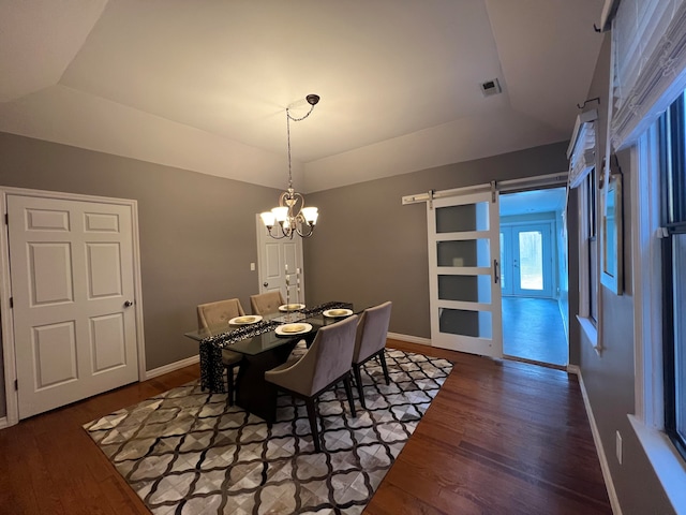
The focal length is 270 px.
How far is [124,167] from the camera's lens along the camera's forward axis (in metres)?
2.90

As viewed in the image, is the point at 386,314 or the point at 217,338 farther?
the point at 386,314

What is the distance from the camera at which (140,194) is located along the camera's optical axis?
9.93ft

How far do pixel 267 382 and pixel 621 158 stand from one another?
260 centimetres

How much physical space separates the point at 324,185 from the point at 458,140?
219 cm

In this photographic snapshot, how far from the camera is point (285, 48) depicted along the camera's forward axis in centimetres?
187

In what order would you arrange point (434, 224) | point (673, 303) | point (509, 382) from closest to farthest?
point (673, 303), point (509, 382), point (434, 224)

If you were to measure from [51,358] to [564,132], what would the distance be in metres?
5.48

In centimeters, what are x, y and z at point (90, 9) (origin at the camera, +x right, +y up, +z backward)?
(-138, 136, -147)

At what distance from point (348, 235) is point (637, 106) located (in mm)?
3689

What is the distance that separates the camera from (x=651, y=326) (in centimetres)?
104

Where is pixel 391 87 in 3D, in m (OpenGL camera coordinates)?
(0.43, 1.51, -2.38)

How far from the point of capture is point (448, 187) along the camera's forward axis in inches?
141

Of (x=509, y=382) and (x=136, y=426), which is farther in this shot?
(x=509, y=382)

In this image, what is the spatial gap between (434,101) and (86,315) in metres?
4.06

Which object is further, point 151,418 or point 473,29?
point 151,418

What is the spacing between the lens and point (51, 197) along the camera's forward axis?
246 cm

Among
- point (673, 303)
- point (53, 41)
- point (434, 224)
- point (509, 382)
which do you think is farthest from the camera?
point (434, 224)

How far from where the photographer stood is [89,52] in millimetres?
1837

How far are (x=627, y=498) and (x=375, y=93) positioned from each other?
3048 millimetres

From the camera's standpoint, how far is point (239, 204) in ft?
13.0

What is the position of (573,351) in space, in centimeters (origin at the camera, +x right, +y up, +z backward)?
(246, -100, -285)

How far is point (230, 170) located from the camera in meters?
3.72
